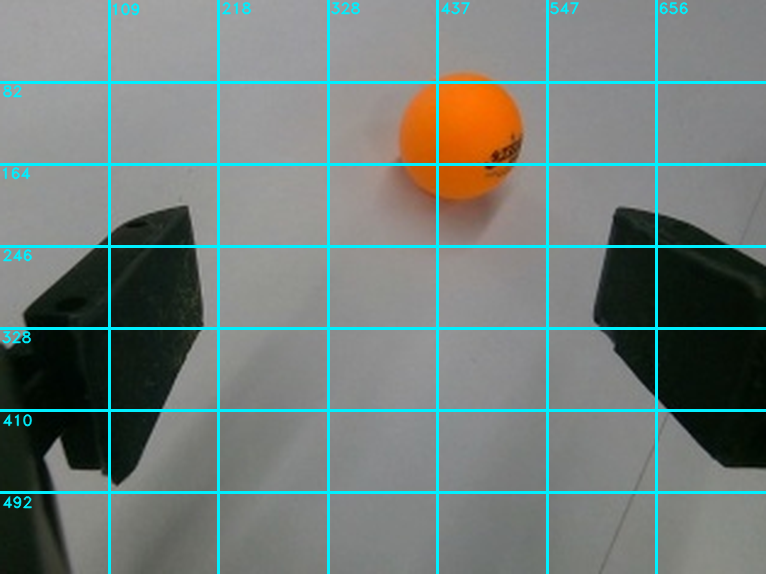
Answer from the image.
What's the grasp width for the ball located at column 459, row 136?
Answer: Roughly 3.8 centimetres.
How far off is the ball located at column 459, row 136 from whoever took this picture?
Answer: Roughly 15.6 centimetres.
